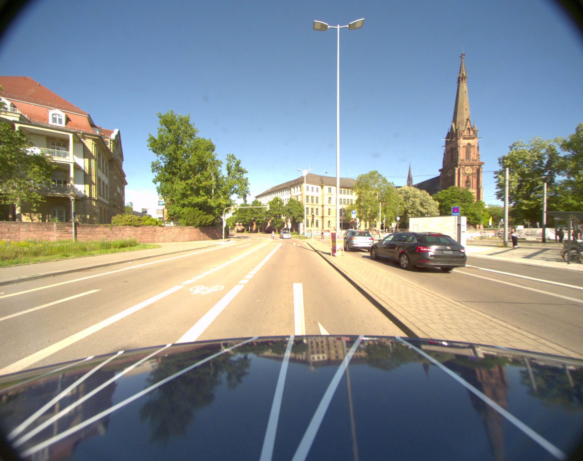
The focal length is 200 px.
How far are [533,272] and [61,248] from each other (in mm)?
24476

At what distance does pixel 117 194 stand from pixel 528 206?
8117 centimetres

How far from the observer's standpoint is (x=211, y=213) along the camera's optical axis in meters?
33.3

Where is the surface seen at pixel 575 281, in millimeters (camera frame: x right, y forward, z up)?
(9455, 6852, -1623)

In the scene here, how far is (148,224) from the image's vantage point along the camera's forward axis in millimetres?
24969

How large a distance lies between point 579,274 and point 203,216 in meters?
33.9

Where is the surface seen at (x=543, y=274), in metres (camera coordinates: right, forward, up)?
(9.71, 7.91, -1.63)

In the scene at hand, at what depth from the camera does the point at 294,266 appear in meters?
9.51

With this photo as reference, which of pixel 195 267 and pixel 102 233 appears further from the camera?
pixel 102 233

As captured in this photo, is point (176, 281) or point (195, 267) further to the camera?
point (195, 267)

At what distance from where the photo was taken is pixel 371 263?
10.1 metres

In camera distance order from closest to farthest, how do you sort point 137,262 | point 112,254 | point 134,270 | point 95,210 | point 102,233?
point 134,270
point 137,262
point 112,254
point 102,233
point 95,210

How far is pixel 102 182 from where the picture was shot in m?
34.0

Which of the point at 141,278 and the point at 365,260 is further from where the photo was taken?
the point at 365,260

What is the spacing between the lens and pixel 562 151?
3897 centimetres

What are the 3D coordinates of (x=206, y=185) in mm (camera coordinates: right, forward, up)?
(-13215, 31495, 7310)

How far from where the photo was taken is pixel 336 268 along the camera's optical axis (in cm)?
827

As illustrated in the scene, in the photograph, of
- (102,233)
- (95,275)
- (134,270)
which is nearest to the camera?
(95,275)

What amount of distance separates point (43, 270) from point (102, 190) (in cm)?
3399

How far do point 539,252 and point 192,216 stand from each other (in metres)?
36.3

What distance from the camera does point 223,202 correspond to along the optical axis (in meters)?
32.1

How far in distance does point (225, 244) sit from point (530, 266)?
2715cm

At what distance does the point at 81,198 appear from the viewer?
1147 inches
